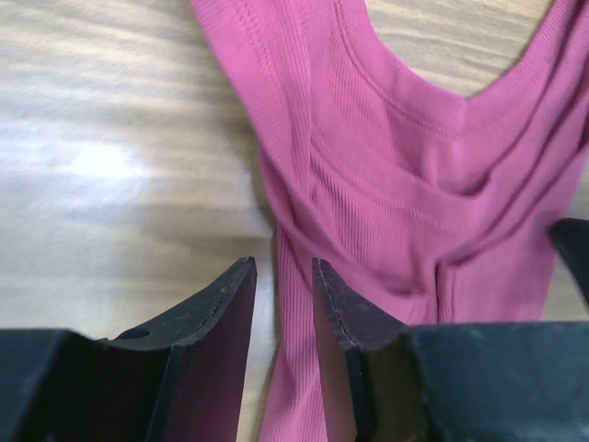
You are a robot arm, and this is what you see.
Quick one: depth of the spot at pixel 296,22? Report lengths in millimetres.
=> 140
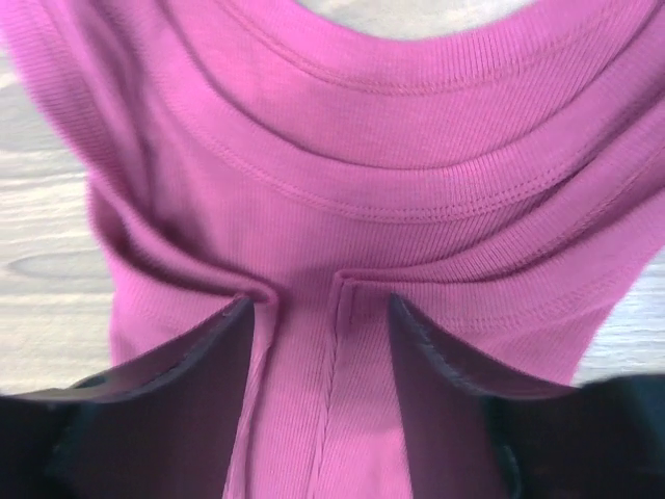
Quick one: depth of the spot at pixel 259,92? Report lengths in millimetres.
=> 153
